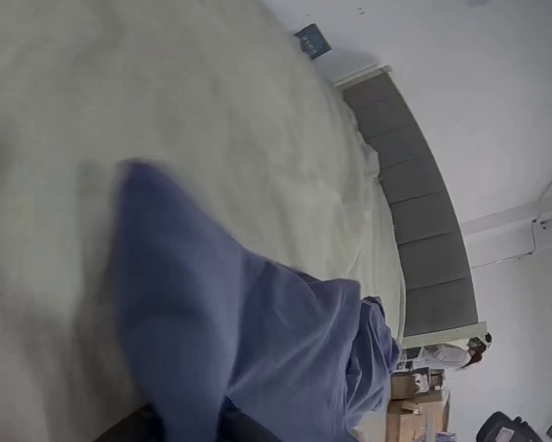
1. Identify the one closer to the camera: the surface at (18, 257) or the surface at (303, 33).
The surface at (18, 257)
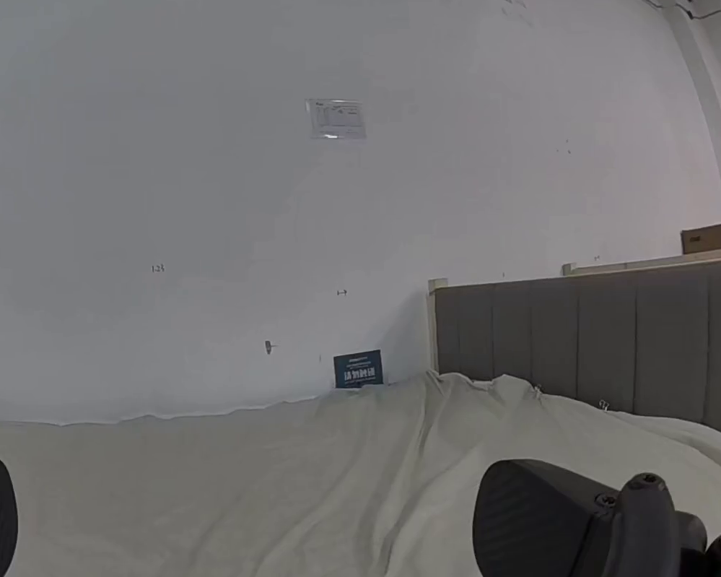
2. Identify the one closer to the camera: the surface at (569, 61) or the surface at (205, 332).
The surface at (205, 332)
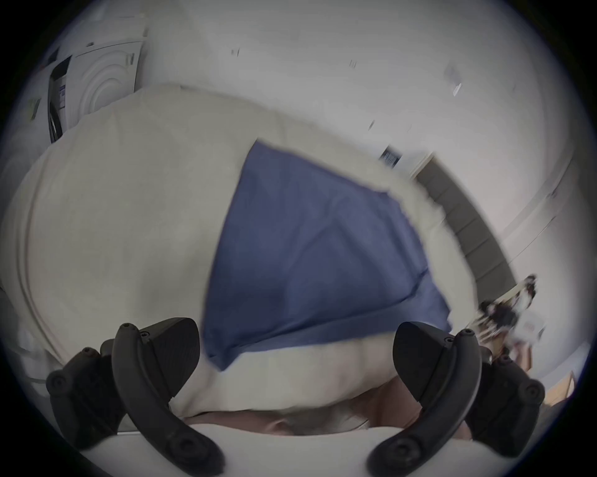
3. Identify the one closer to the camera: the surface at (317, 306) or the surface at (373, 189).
The surface at (317, 306)
